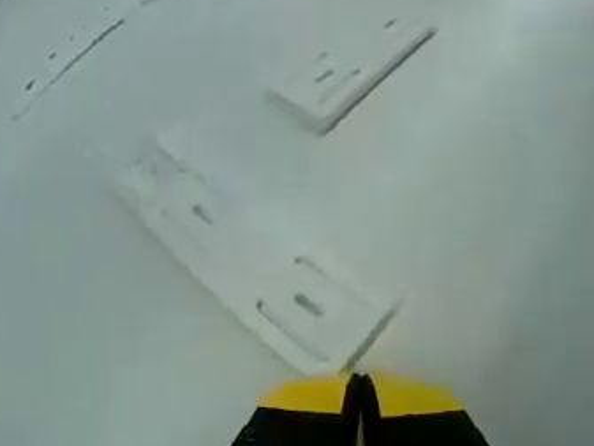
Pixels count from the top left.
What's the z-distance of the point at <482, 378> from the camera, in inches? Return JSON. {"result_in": 4}
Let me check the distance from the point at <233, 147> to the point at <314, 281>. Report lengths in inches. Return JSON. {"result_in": 3}
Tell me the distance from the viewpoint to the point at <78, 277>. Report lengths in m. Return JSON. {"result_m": 0.16}
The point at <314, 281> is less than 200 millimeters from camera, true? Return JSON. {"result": true}
